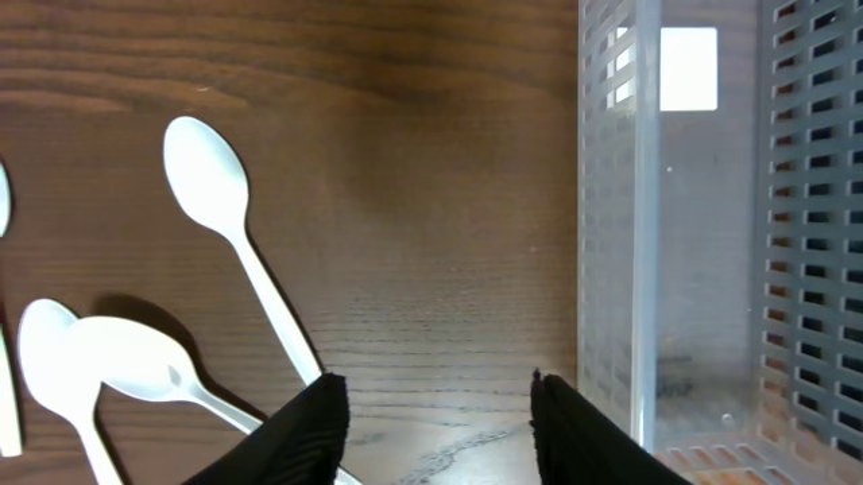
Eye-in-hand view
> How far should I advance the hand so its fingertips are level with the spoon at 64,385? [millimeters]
98 mm
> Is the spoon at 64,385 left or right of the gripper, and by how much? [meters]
left: 0.192 m
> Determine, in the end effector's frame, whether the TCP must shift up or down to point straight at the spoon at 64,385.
down
